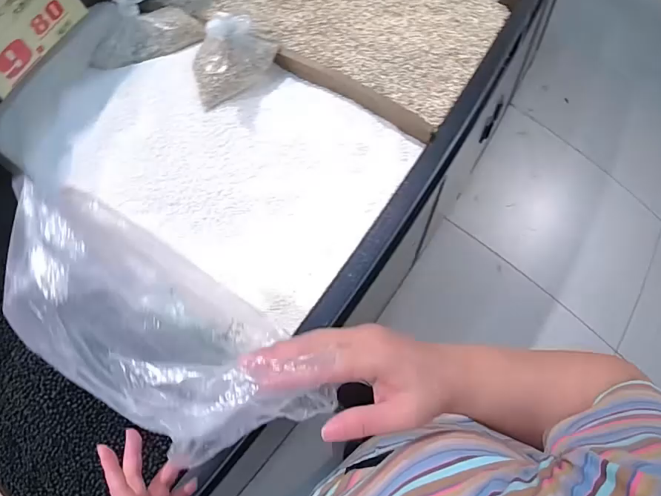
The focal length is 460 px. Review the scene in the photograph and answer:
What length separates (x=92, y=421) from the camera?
0.500m

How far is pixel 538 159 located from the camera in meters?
1.510

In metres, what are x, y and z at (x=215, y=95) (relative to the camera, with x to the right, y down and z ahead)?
(-0.159, -0.226, 0.627)

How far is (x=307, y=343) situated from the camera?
0.293 meters

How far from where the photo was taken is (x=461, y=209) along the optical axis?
1.431 meters

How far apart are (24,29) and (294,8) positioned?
439mm

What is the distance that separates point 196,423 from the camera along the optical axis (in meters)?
0.279

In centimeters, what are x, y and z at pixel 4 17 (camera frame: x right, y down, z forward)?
(-46.4, -37.8, 50.0)

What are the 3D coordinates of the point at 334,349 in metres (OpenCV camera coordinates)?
(0.003, 0.064, 0.285)

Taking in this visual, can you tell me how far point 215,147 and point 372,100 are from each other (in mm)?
246

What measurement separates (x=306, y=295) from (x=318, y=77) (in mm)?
336

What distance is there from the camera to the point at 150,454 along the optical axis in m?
0.359

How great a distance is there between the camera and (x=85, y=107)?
642mm

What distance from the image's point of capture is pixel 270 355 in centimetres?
28.3

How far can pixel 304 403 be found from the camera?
349mm
